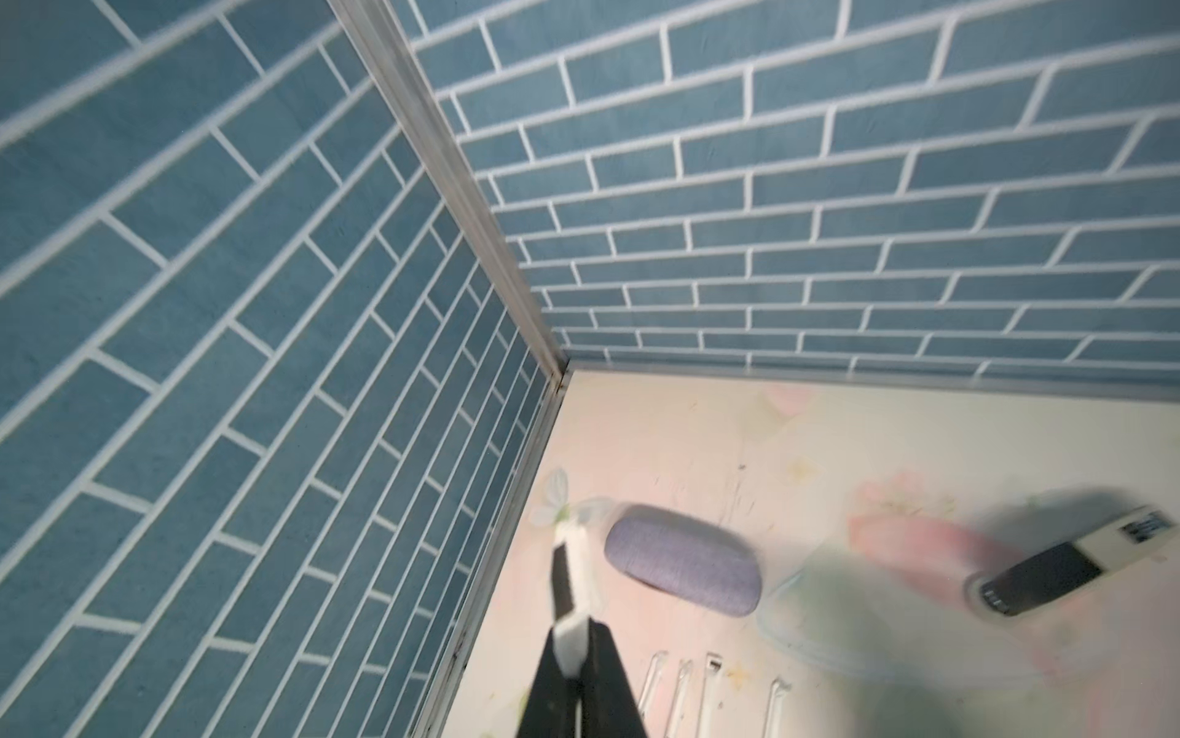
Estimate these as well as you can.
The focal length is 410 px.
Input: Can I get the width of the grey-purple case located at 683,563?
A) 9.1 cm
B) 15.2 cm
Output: A) 9.1 cm
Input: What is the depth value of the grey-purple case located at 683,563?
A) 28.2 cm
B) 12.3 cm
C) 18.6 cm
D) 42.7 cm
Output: D) 42.7 cm
